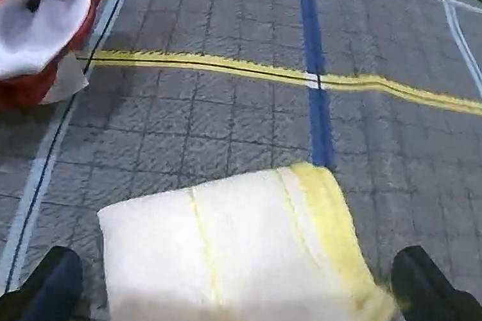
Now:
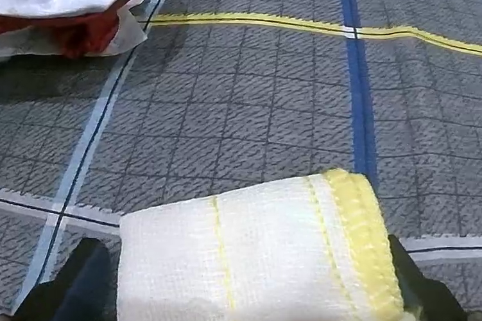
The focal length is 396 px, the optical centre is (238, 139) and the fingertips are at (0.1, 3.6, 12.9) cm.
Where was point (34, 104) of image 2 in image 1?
out of view
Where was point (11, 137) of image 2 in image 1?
out of view
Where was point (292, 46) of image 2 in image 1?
[250, 99]
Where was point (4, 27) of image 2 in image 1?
out of view
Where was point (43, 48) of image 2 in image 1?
out of view
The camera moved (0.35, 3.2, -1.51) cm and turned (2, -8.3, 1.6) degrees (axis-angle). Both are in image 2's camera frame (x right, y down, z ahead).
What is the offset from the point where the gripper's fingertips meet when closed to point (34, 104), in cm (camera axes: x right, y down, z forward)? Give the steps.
In image 1: out of view, so can't triangulate
Depth by eye ≈ 16.1 cm
Right of the camera ≈ -9.2 cm
Down from the camera ≈ -1.6 cm
Offset = (right, down, depth) - fingertips = (-9.2, -1.6, 16.1) - (0.1, 3.6, 12.9) = (-9.3, -5.2, 3.2) cm
Would the fingertips close on that exact spot? no
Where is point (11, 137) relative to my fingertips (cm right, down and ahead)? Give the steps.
In image 1: out of view, so can't triangulate
Depth by eye ≈ 15.1 cm
Right of the camera ≈ -9.8 cm
Down from the camera ≈ -0.1 cm
Offset = (right, down, depth) - fingertips = (-9.8, -0.1, 15.1) - (0.1, 3.6, 12.9) = (-9.9, -3.7, 2.2) cm
Would the fingertips close on that exact spot? no
